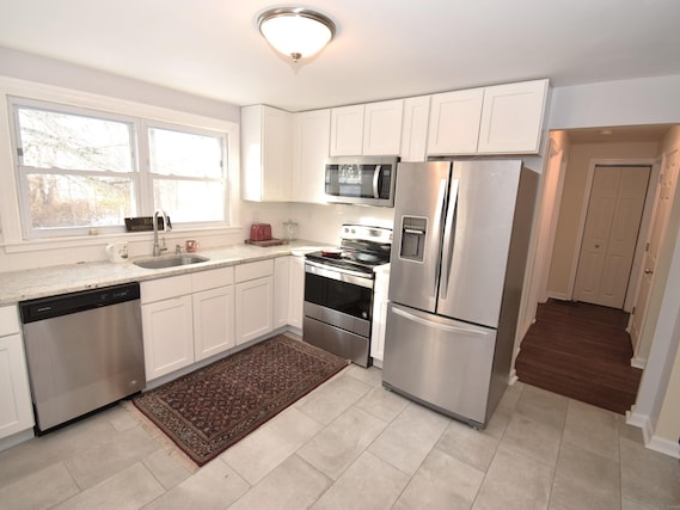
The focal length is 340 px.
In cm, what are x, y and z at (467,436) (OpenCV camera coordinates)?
(86, 122, 233)

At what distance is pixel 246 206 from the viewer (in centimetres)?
385

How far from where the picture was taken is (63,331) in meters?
2.01

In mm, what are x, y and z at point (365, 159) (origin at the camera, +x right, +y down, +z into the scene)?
(229, -899, 3200)

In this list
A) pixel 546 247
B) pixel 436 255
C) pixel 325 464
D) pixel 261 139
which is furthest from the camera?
pixel 546 247

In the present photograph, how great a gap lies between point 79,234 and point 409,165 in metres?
2.59

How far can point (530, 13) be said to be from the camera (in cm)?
159

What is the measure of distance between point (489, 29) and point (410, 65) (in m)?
0.61

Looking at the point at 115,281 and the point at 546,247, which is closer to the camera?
the point at 115,281

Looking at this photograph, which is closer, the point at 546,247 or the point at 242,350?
the point at 242,350

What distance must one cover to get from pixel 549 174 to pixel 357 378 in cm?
274

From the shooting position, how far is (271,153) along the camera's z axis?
11.9ft

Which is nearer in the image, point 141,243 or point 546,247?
point 141,243

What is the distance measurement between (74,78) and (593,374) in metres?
5.00

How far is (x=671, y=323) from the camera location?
7.87 ft

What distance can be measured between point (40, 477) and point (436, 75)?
347 cm

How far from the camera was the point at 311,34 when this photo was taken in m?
1.67

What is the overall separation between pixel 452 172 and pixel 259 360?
7.49 ft

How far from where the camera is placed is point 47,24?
180 centimetres

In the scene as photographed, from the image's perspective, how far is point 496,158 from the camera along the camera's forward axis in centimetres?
284

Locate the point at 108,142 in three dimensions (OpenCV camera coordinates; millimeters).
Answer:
(-1908, -923, 2708)

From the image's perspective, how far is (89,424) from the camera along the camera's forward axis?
2.18 m

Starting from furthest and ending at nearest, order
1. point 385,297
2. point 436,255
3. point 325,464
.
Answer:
point 385,297, point 436,255, point 325,464
